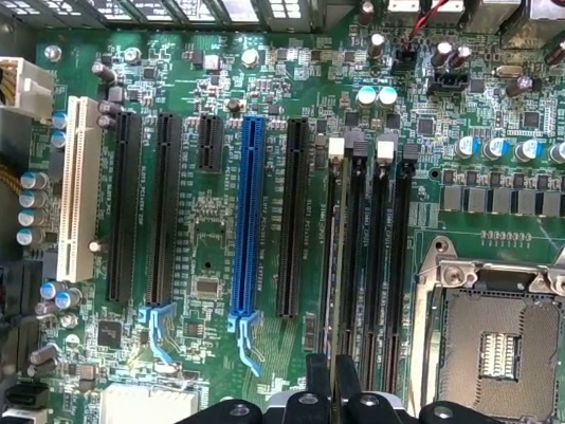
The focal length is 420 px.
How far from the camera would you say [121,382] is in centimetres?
20.7

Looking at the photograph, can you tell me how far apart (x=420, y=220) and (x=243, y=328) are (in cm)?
9.3

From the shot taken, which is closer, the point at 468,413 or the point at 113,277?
the point at 468,413

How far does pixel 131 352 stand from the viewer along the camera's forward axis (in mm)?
206

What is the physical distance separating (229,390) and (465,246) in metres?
0.129

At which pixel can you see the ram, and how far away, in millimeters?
(330,269), 191 millimeters

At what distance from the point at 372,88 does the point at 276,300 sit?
106mm

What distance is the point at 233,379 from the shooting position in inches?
7.84

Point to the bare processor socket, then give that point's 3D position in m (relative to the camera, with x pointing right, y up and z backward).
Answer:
(498,343), at (0.097, -0.059, -0.182)

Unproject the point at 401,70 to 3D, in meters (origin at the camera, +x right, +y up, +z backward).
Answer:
(0.055, 0.065, -0.188)

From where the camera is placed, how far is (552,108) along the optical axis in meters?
0.180

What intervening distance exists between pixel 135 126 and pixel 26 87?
50mm

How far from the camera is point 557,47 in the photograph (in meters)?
0.171

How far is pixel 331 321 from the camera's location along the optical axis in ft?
0.628

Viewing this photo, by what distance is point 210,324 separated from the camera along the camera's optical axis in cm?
20.1

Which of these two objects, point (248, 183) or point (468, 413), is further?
point (248, 183)

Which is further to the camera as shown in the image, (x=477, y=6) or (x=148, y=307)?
(x=148, y=307)

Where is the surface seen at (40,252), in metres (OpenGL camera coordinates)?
(-0.121, -0.020, -0.211)

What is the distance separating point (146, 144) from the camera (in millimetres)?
205
